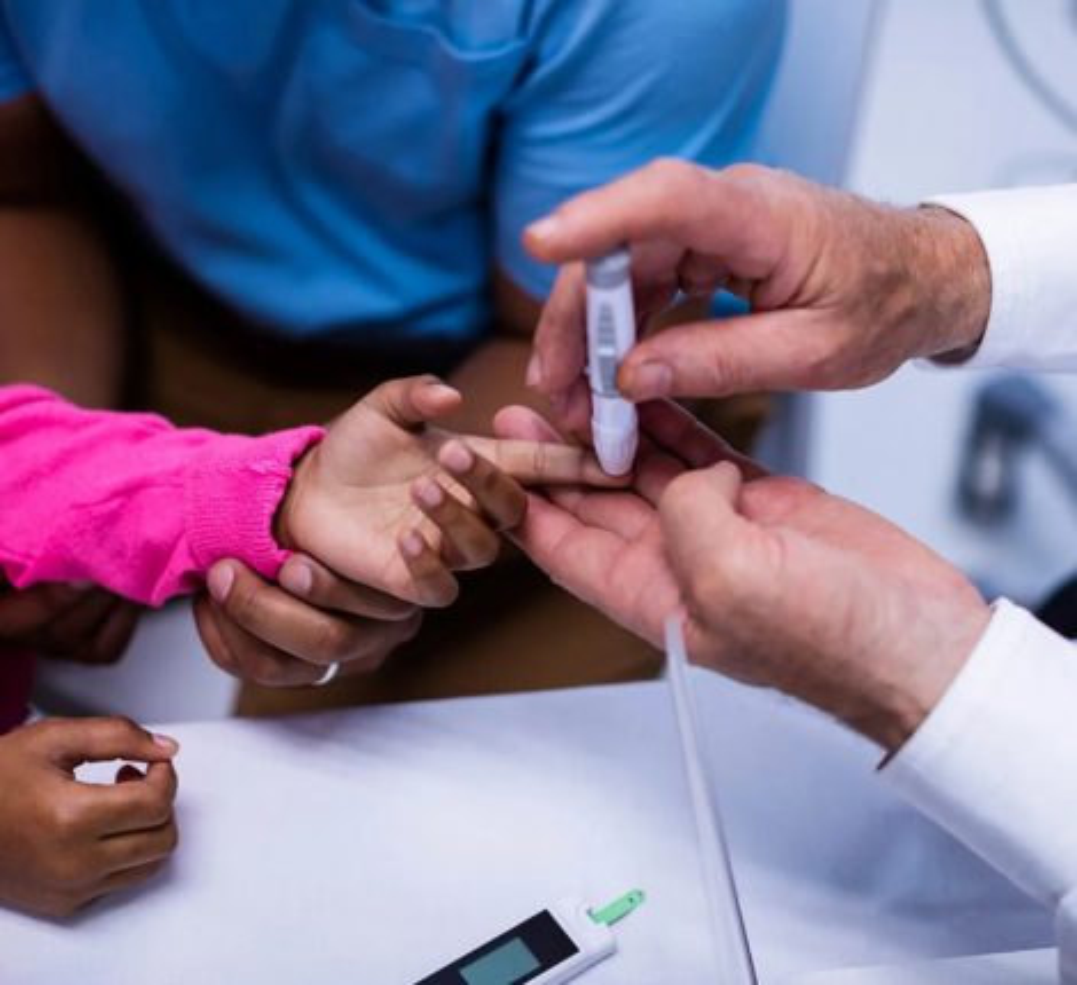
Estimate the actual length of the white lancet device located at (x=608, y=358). Around 9.0 centimeters, longest side.
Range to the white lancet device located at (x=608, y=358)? It's roughly 66.6 centimeters from the lens.
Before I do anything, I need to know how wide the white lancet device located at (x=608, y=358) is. 1.5 centimeters wide.
